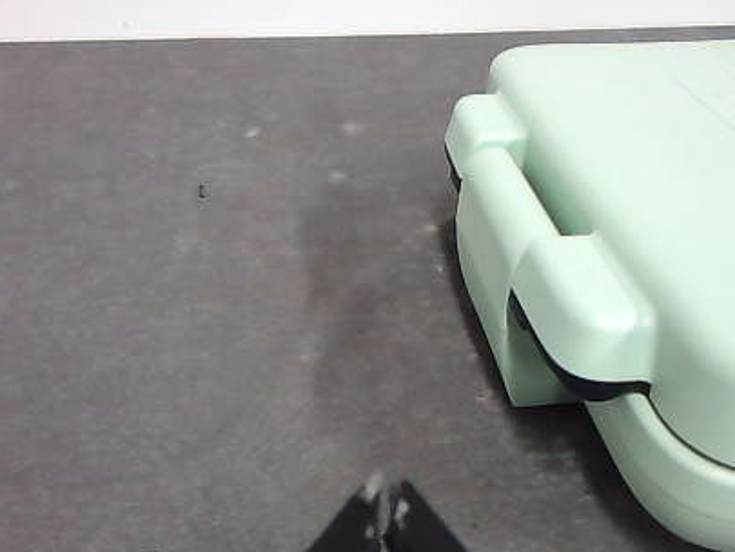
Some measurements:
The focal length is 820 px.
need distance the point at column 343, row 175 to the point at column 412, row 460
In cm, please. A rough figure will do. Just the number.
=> 23
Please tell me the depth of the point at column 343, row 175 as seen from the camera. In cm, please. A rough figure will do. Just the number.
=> 47
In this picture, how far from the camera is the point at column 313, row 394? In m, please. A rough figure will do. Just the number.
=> 0.31
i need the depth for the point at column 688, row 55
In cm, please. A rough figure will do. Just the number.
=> 38
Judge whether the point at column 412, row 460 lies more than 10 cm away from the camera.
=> Yes
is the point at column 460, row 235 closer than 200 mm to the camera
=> No
